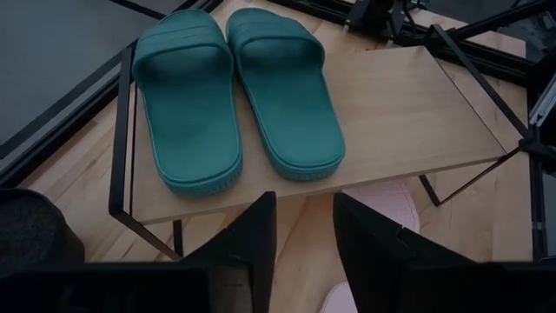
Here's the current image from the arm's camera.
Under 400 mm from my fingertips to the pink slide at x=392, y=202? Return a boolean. true
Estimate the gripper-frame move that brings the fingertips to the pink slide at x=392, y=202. 140 mm right, 128 mm down and 239 mm forward
